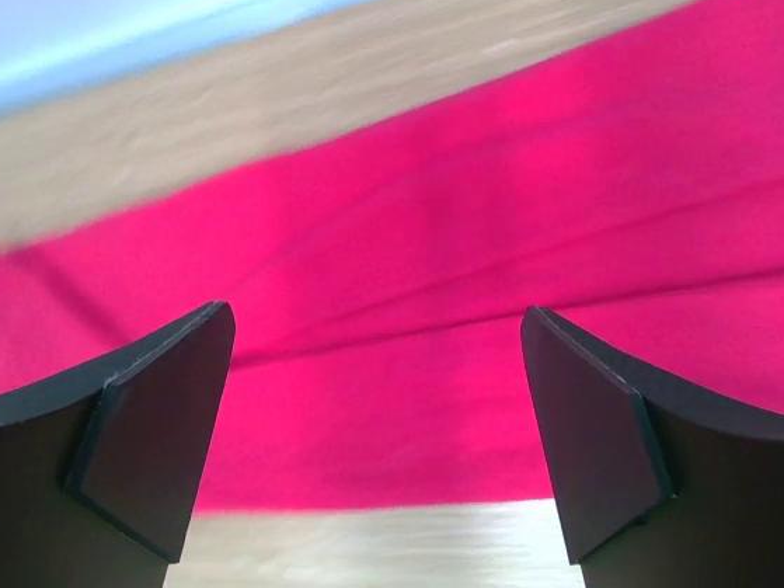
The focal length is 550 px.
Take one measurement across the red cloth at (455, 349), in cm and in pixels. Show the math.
Actual span ≈ 23.5 cm
Edge pixels: (376, 126), (508, 499)
Apparent span = sqrt((508 - 376)^2 + (499 - 126)^2) = 396 px
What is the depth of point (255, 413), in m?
0.356
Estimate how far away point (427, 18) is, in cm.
34.5
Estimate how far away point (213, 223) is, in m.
0.381
